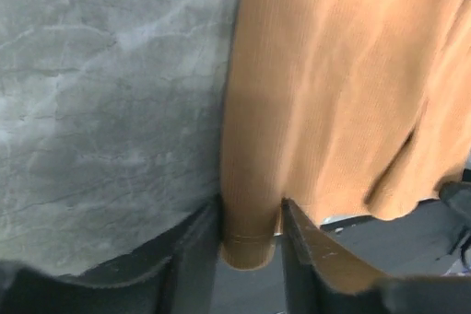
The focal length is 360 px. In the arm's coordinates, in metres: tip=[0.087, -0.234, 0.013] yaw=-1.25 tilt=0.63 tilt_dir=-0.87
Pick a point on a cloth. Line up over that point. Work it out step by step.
Cloth: at (378, 44)
Where the gripper would land: (248, 204)
Offset right in the image: about 0.071 m
Offset up in the image: about 0.051 m
Image right, in the arm's axes = (cos(yaw), sin(yaw)) = (cos(-1.25), sin(-1.25)) = (0.315, -0.949)
Image up, in the arm's axes = (-sin(yaw), cos(yaw)) = (0.949, 0.315)
Move = offset right * image right + offset up * image up = 0.071 * (0.315, -0.949) + 0.051 * (0.949, 0.315) = (0.071, -0.051) m
New position = tip + move = (0.087, -0.234) + (0.071, -0.051) = (0.158, -0.285) m
Length of the move = sqrt(0.071^2 + (-0.051)^2) = 0.087 m
Already lined up (within 0.02 m)? 0.087 >= 0.02, so no
